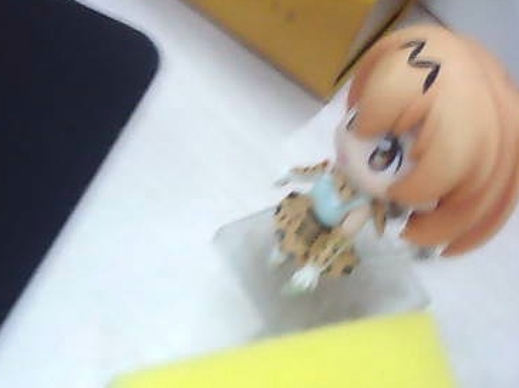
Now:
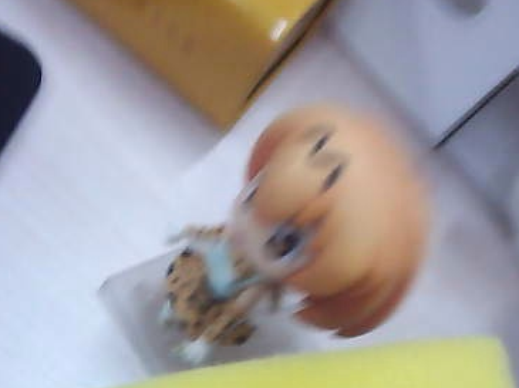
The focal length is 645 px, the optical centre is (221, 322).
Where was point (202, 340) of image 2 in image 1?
[309, 269]
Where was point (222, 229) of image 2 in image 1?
[326, 162]
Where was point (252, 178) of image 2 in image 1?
[352, 106]
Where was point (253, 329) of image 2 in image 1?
[358, 259]
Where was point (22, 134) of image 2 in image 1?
[143, 110]
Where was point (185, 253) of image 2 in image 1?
[291, 195]
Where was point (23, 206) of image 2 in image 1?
[145, 171]
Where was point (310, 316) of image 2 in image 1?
[415, 232]
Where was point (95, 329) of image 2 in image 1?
[211, 275]
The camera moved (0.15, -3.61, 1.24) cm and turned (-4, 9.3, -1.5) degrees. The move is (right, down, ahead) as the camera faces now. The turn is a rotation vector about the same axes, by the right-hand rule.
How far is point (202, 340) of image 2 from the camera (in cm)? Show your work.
In image 1: (309, 269)
Lens distortion: small
With the camera's turn undone = (309, 269) rotated by (4, -9.3, 1.5) degrees = (206, 225)
Shift in y = 225 - 340 = -115 px
Pixels from centre = 225 - 322 = -97 px
Depth = (focal length × move down - pixels from centre × move ahead) / shift = (645 × (-3.61) - (-97) × 1.24) / (-115) = (-2328.45 - (-120.28)) / (-115) = -2208.17 / (-115) = 19.2 cm
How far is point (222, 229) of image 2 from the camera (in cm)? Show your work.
In image 1: (326, 162)
Lens distortion: small
With the camera's turn undone = (326, 162) rotated by (4, -9.3, 1.5) degrees = (226, 117)
Shift in y = 117 - 229 = -112 px
Pixels from centre = 117 - 322 = -205 px
Depth = (focal length × move down - pixels from centre × move ahead) / shift = (645 × (-3.61) - (-205) × 1.24) / (-112) = (-2328.45 - (-254.2)) / (-112) = -2074.25 / (-112) = 18.5 cm
